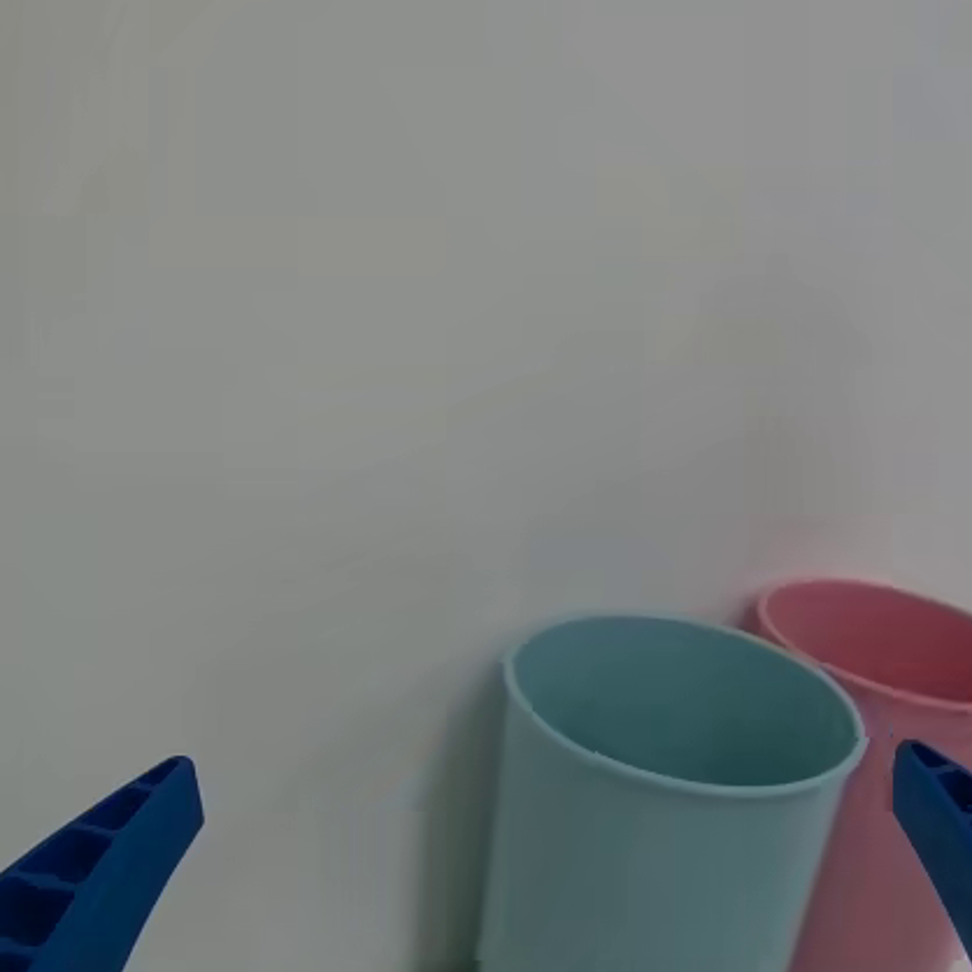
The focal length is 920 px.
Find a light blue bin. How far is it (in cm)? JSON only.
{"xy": [654, 910], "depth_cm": 36.7}
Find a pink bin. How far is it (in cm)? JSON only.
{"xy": [933, 666], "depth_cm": 58.4}
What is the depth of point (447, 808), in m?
0.476
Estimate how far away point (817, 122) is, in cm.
47.4
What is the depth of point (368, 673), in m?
0.422
